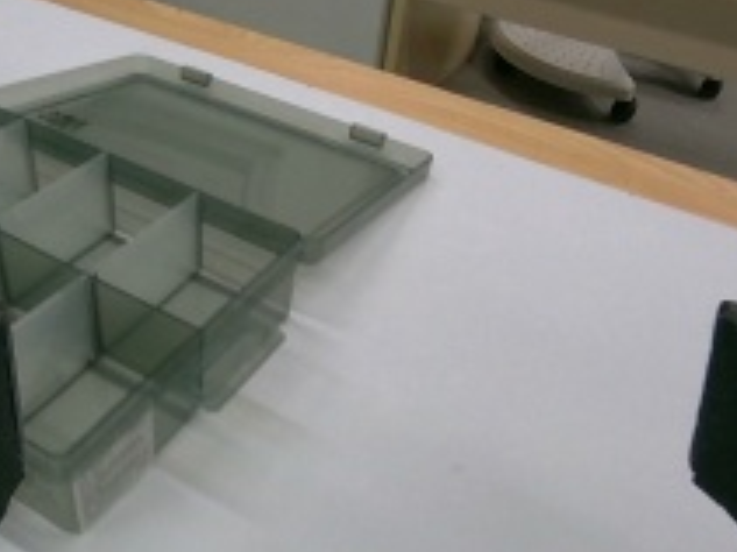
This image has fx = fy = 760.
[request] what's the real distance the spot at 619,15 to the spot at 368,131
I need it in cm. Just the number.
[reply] 102.4
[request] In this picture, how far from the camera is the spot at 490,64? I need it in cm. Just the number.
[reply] 199.6
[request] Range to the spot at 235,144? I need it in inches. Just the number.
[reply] 15.7
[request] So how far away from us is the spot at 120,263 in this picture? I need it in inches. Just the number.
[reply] 10.3
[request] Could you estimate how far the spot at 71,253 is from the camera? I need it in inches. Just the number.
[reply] 12.1
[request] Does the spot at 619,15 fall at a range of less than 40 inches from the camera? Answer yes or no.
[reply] No.
